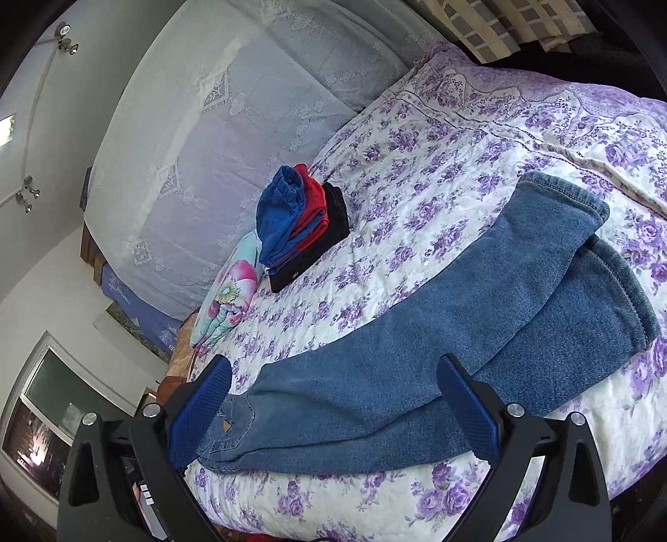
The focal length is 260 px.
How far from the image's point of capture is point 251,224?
1.02 metres

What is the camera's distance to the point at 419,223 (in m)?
0.36

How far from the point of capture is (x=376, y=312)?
31.1 centimetres

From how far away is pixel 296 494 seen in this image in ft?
0.64

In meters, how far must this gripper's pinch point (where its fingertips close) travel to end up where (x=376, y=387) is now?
0.11

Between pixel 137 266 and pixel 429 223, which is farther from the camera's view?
pixel 137 266

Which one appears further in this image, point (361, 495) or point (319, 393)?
point (319, 393)

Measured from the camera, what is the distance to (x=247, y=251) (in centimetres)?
91.4

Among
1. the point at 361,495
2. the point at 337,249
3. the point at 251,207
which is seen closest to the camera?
the point at 361,495

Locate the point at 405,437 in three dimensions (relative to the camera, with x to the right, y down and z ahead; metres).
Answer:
(0.054, 0.117, 0.166)

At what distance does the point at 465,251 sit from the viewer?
0.22 m

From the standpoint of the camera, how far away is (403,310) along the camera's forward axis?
252 mm

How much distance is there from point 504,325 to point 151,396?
211.3 cm

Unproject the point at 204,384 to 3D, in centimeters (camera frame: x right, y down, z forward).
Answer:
(-5.2, 3.9, 8.6)

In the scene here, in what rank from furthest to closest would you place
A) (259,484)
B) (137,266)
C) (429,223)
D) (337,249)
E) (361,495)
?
1. (137,266)
2. (337,249)
3. (429,223)
4. (259,484)
5. (361,495)

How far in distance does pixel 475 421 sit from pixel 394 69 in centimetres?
92.9

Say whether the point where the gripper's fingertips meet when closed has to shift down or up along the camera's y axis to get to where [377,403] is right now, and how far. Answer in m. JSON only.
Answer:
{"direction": "down", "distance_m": 0.062}

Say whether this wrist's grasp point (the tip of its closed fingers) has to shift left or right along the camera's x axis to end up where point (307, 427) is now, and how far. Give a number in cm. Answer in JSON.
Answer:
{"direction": "left", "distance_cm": 2.9}

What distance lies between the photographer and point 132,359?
1.48 metres

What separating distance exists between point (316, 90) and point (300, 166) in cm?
36.2

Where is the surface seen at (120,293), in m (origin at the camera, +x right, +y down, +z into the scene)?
(-1.609, 0.070, 1.424)

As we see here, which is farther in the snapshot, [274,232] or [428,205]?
[274,232]

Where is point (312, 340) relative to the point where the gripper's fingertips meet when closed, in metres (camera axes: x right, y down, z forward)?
(-0.034, 0.048, 0.246)

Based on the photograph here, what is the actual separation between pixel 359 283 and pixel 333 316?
0.06 m

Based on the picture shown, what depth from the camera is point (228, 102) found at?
0.71 meters

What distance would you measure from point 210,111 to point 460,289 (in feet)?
3.37

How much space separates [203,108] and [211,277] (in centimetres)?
80.9
